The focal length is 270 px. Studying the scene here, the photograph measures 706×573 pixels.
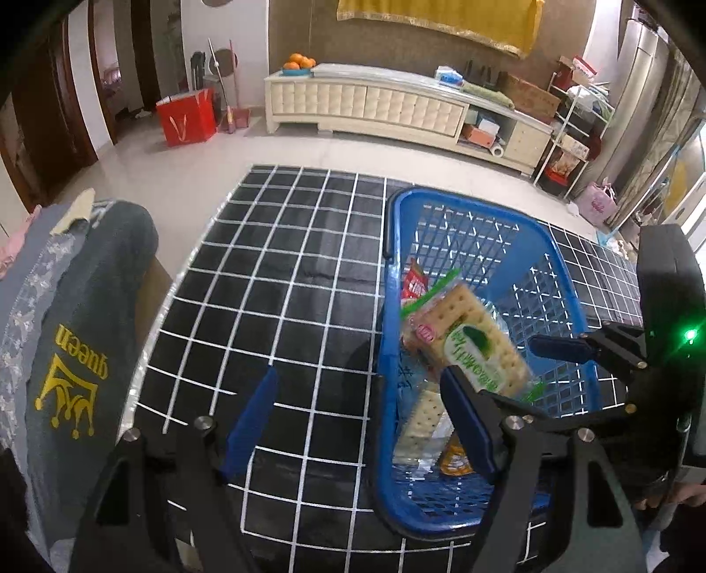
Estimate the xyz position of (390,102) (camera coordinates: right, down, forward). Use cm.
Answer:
(17.9, -104.9, 118.7)

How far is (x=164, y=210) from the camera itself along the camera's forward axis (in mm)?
985

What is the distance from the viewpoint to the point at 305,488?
7.70 inches

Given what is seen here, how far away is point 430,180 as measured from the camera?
1220 mm

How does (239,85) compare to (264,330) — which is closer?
(264,330)

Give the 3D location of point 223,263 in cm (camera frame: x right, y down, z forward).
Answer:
(-17.2, -4.1, 31.8)

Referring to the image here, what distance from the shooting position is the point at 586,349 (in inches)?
5.33

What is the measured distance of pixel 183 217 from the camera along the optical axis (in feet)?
3.163

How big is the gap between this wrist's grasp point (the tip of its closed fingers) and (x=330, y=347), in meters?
0.149

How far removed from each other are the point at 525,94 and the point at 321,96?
1.188 metres

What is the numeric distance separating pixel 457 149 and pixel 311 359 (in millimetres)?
1586

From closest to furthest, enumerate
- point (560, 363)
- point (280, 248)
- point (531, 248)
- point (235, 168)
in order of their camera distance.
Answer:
point (560, 363)
point (531, 248)
point (280, 248)
point (235, 168)

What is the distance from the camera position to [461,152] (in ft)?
4.548

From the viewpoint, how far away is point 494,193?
124.9 centimetres

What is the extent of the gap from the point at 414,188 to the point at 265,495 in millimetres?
311

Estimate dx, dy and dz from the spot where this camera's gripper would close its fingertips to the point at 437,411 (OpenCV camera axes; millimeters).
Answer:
(61, 54, 57)

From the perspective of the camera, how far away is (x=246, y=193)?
39.7 cm

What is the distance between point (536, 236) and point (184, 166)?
166.0cm

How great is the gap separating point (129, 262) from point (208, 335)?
0.356 metres

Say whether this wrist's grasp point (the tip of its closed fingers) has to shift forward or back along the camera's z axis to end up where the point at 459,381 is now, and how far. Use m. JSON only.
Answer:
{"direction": "back", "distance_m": 0.033}

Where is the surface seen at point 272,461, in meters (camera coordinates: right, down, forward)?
(-0.077, 0.152, 0.206)

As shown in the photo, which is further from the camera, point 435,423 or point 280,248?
point 280,248

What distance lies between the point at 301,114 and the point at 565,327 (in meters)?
1.615

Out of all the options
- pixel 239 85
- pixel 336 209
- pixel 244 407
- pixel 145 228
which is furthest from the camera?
pixel 239 85

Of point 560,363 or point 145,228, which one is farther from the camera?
point 145,228

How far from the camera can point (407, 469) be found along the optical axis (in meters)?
0.197

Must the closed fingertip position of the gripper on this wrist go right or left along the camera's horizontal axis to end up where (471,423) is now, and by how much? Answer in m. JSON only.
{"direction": "right", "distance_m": 0.038}
